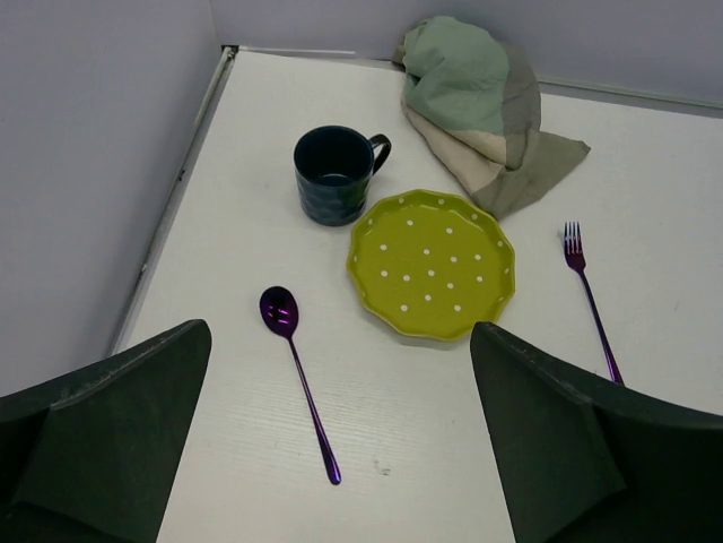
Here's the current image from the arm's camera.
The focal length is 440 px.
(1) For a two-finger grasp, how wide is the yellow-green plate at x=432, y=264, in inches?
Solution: 7.4
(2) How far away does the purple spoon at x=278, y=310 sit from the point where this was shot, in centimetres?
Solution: 46.9
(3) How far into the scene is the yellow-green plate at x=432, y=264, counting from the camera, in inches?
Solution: 20.2
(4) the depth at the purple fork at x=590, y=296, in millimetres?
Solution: 508
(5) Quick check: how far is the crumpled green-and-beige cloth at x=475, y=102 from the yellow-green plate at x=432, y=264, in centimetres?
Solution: 22.2
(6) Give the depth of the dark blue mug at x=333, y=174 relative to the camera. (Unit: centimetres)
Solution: 54.7
